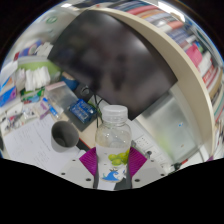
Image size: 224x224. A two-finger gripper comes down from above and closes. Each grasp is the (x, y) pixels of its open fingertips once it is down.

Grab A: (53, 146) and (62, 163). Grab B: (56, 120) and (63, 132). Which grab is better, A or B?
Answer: B

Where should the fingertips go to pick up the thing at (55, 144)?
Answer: [[63, 141], [73, 157]]

